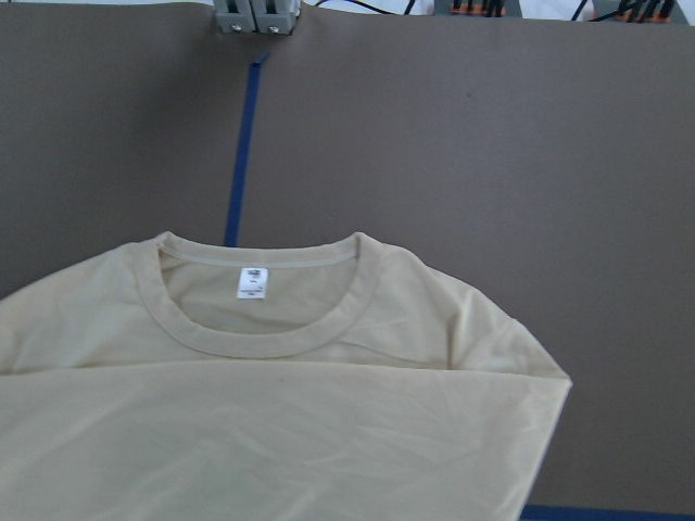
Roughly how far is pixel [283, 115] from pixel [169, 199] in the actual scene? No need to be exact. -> about 0.12 meters
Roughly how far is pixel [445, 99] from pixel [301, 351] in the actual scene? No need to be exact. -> about 0.24 meters
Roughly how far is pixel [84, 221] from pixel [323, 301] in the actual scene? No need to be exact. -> about 0.20 meters
